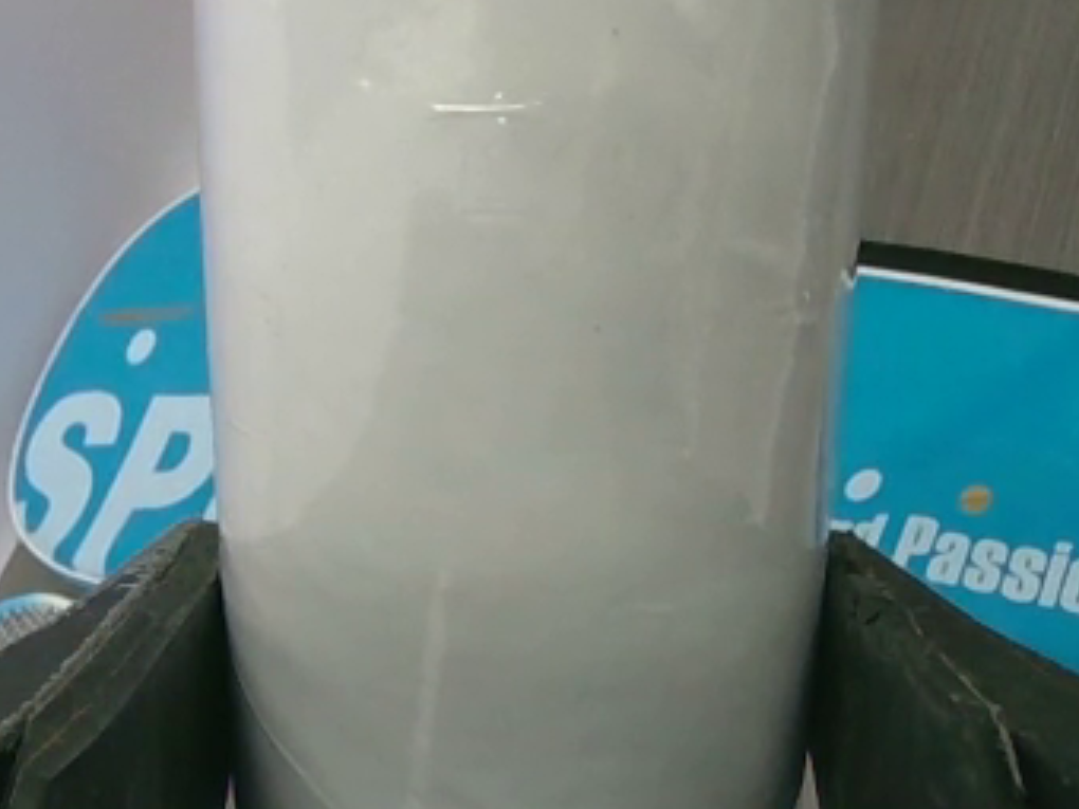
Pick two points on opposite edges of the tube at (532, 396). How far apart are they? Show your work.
Actual span: about 5.4 cm
Edge pixels: (217, 396), (829, 396)
Span in the image = 829 - 217 = 612 px
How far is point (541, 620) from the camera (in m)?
0.103
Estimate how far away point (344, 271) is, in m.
0.099
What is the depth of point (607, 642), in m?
0.105
